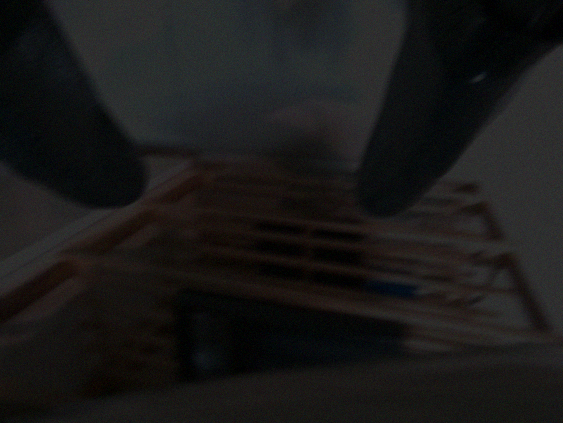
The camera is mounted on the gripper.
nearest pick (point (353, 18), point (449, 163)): point (449, 163)
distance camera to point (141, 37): 804 mm
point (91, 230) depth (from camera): 550 mm
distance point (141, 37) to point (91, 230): 475 mm
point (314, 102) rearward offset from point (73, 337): 323 mm
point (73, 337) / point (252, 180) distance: 501 mm
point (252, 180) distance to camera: 855 mm
